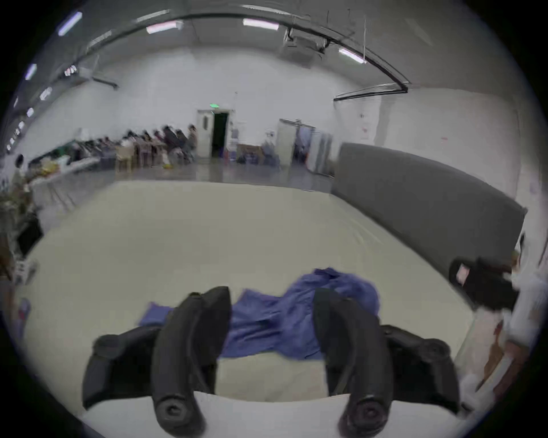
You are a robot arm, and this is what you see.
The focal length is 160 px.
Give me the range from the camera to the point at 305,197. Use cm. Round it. Looks like 119cm.
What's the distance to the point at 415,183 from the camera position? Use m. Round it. Its depth is about 0.65m.
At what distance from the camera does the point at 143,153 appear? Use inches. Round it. That's 149in.
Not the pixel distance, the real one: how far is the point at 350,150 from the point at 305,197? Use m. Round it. Somewhere around 0.57m.
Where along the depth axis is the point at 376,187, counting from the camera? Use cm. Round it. That's 93cm.
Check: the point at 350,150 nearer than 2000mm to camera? yes
